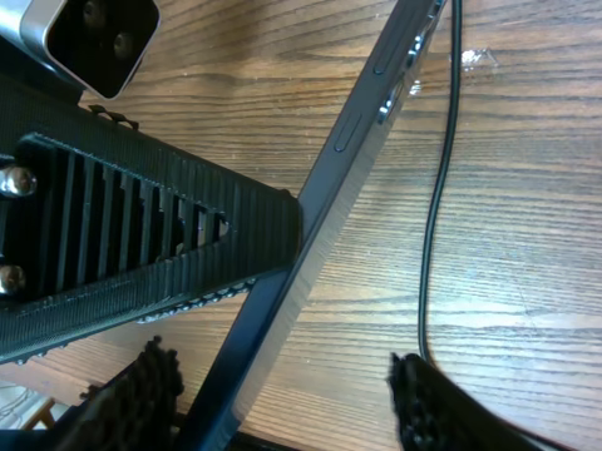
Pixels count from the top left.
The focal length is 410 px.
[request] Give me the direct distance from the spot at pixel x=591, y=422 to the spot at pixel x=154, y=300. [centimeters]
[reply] 31.4
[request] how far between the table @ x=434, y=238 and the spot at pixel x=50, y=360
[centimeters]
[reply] 55.3
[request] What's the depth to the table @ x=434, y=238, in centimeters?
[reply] 26.1
